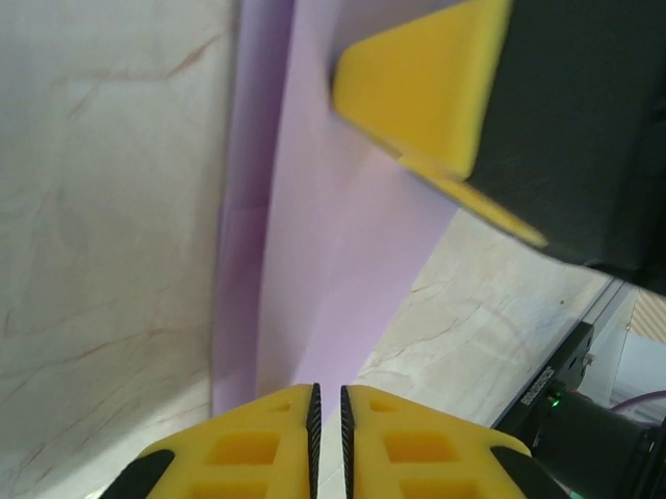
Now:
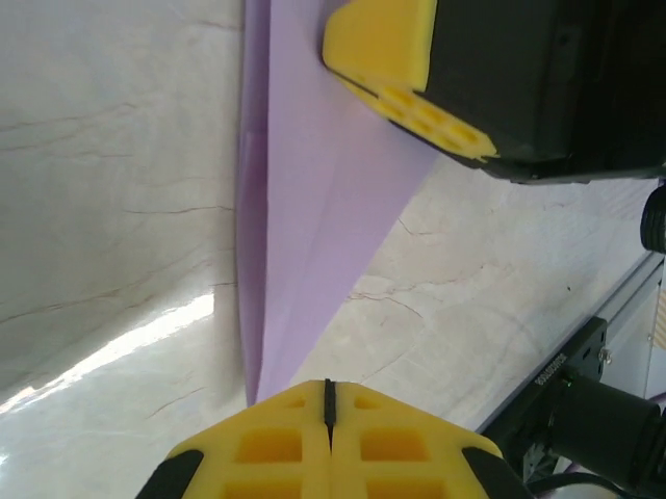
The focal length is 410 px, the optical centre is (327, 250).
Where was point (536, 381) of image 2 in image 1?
[522, 400]
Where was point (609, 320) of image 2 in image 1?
[594, 322]
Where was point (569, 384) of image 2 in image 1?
[556, 402]
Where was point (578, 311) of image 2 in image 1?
[567, 321]
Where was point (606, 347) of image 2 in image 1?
[591, 351]
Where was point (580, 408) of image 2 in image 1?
[566, 430]
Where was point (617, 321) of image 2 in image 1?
[601, 320]
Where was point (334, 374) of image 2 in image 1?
hidden
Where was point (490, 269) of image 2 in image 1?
[488, 306]
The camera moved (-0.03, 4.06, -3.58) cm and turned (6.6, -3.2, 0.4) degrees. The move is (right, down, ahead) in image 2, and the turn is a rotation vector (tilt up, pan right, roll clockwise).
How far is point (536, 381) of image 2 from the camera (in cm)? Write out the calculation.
In image 1: (522, 400)
Lens distortion: small
Without the rotation = (522, 400) rotated by (-6.6, 3.2, -0.4) degrees = (563, 460)
Shift in y = 460 − 381 = 79 px
Pixels from centre = 460 − 250 = 210 px
Depth = (focal length × move down − pixels from centre × move ahead) / shift = (410 × 4.06 − 210 × (-3.58)) / 79 = (1664.6 − (-751.8)) / 79 = 2416.4 / 79 = 30.6 cm
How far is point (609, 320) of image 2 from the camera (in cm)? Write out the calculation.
In image 1: (594, 322)
Lens distortion: small
Without the rotation = (594, 322) rotated by (-6.6, 3.2, -0.4) degrees = (637, 374)
Shift in y = 374 − 320 = 54 px
Pixels from centre = 374 − 250 = 124 px
Depth = (focal length × move down − pixels from centre × move ahead) / shift = (410 × 4.06 − 124 × (-3.58)) / 54 = (1664.6 − (-443.92)) / 54 = 2108.52 / 54 = 39.0 cm
